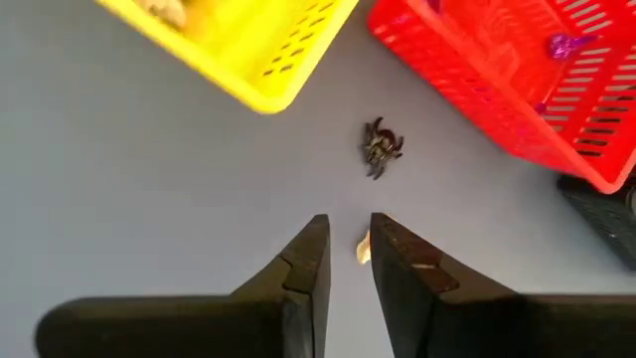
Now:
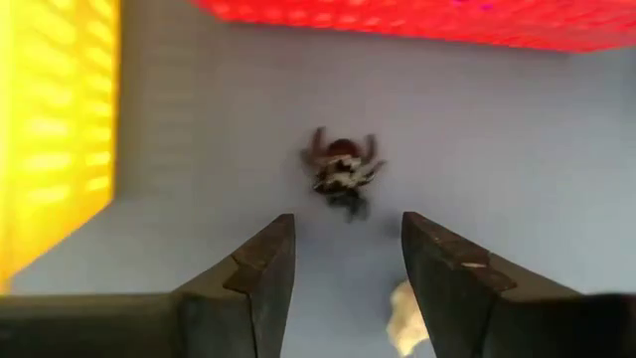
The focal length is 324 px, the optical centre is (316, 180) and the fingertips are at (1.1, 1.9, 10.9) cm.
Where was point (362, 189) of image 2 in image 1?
[387, 163]
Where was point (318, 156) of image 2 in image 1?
[374, 131]
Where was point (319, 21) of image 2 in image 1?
[426, 73]
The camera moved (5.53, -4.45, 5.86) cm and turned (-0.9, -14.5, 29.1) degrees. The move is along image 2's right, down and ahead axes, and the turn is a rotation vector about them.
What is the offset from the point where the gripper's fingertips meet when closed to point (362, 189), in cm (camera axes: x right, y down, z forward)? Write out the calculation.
Match in image 1: (387, 163)
Lens distortion: small
With the camera's turn undone = (387, 163) rotated by (0.9, 14.5, -29.1) degrees = (456, 99)
Disparity in x = 456 - 362 = 94 px
Pixels from centre = 456 - 316 = 140 px
Depth = (focal length * move right - pixels from centre * move ahead) / disparity = (324 * 5.53 - 140 * 5.86) / 94 = (1791.72 - 820.4) / 94 = 971.32 / 94 = 10.3 cm
Right of the camera = (x - centre x) * depth / focal length = (362 - 316) * 10.3 / 324 = 1.5 cm
Down from the camera = (y - centre y) * depth / focal length = (189 - 180) * 10.3 / 324 = 0.3 cm
Offset = (right, down, depth) - fingertips = (1.5, 0.3, 10.3) - (1.1, 1.9, 10.9) = (0.4, -1.6, -0.6) cm
Between the fingers? maybe
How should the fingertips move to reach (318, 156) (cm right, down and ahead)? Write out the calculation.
Match in image 1: (374, 131)
Lens distortion: small
With the camera's turn undone = (374, 131) rotated by (0.9, 14.5, -29.1) degrees = (425, 77)
Disparity in x = 425 - 318 = 107 px
Pixels from centre = 425 - 316 = 109 px
Depth = (focal length * move right - pixels from centre * move ahead) / disparity = (324 * 5.53 - 109 * 5.86) / 107 = (1791.72 - 638.74) / 107 = 1152.98 / 107 = 10.8 cm
Right of the camera = (x - centre x) * depth / focal length = (318 - 316) * 10.8 / 324 = 0.1 cm
Down from the camera = (y - centre y) * depth / focal length = (156 - 180) * 10.8 / 324 = -0.8 cm
Offset = (right, down, depth) - fingertips = (0.1, -0.8, 10.8) - (1.1, 1.9, 10.9) = (-1.0, -2.7, -0.1) cm
Between the fingers? no
